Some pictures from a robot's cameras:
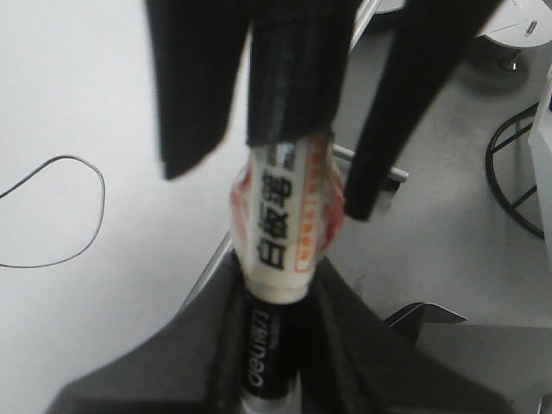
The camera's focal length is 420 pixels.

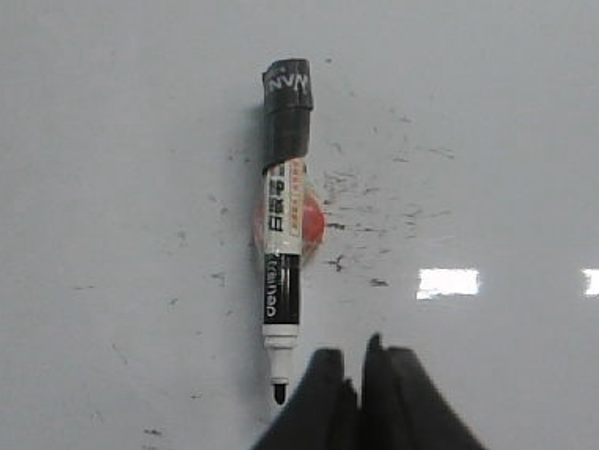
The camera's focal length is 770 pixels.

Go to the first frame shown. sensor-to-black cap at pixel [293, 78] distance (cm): 6.9
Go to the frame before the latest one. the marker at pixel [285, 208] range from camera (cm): 8.1
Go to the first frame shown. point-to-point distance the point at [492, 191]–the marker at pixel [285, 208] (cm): 139.0
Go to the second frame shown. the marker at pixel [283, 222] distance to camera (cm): 30.9
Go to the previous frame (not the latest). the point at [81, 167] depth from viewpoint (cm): 33.8
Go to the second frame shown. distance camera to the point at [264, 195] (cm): 31.4
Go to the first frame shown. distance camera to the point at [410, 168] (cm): 135.8
